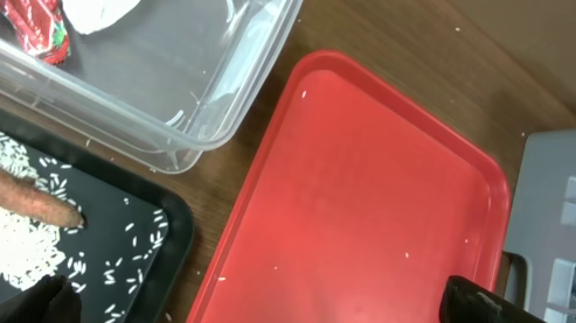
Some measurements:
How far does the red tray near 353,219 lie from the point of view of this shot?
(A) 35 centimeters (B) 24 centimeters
A

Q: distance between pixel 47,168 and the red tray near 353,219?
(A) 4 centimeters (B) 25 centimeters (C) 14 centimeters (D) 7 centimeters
B

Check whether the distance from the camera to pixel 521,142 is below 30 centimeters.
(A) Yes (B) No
B

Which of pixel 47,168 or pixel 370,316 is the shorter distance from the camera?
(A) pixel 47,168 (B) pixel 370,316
A

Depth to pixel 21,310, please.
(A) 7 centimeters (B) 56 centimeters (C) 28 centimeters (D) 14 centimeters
A

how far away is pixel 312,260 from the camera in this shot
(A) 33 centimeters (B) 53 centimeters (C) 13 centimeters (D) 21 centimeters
A

